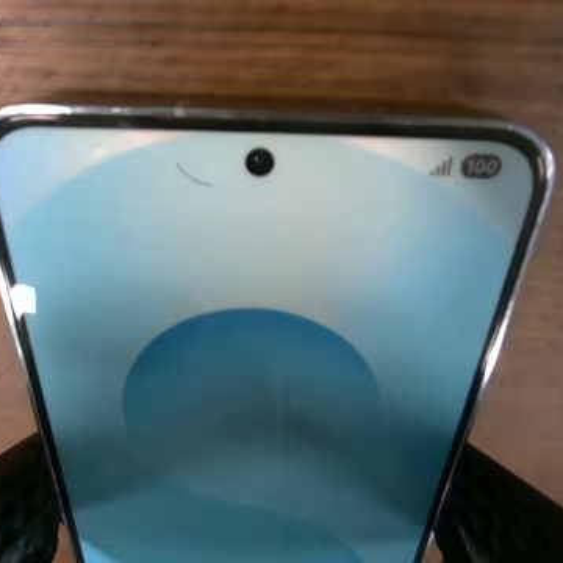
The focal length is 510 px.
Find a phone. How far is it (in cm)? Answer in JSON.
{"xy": [260, 263], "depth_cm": 6.9}
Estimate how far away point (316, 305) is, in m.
0.07
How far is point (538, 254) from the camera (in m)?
0.08
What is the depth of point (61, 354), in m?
0.08
